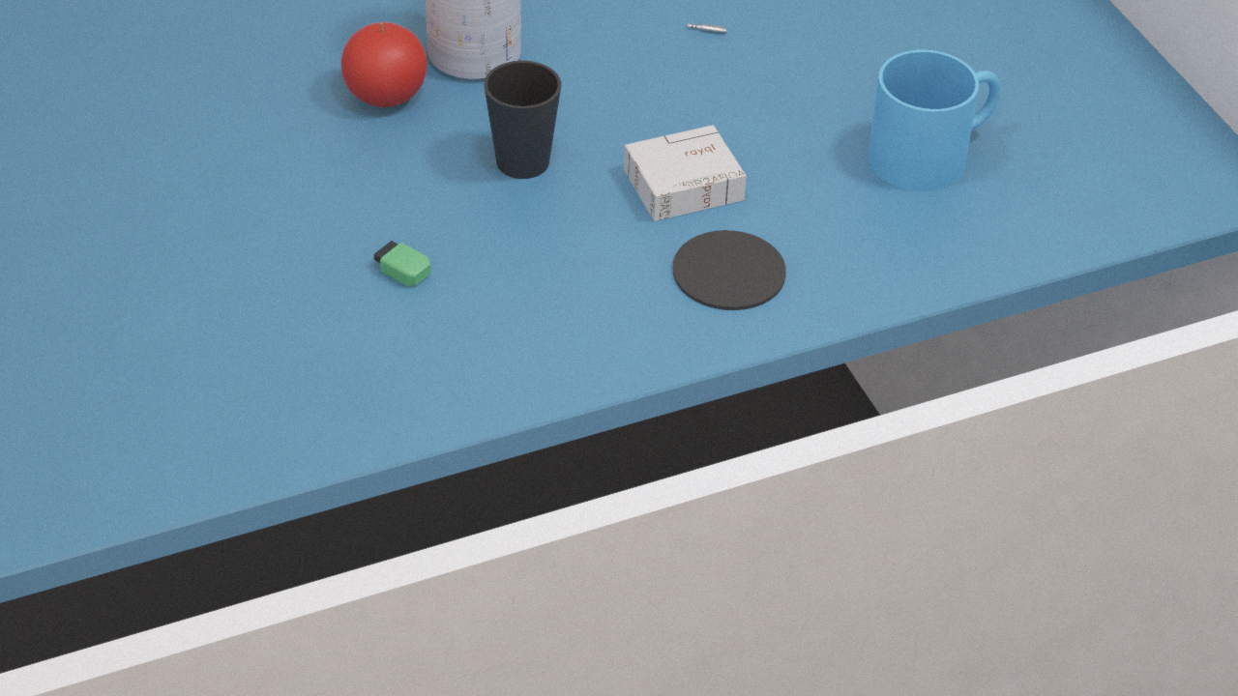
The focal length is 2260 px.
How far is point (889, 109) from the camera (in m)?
1.903
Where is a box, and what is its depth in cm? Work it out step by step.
Position in the image: (684, 172)
Opposite edges: (632, 184), (736, 160)
Size in pixels = sqrt((736 - 632)^2 + (184 - 160)^2) = 107 px
Actual size ≈ 9.0 cm
Depth = focal length * actual size / size in pixels = 2260 * 9.0 / 107 = 190.1 cm
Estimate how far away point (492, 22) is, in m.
1.991
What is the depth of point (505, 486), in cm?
281.5
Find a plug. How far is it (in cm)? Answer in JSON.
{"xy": [403, 263], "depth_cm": 183.7}
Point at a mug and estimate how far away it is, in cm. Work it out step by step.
Position in the image: (926, 134)
Opposite edges: (896, 185), (951, 55)
Size in pixels = sqrt((951 - 896)^2 + (185 - 55)^2) = 141 px
Actual size ≈ 12.2 cm
Depth = focal length * actual size / size in pixels = 2260 * 12.2 / 141 = 195.5 cm
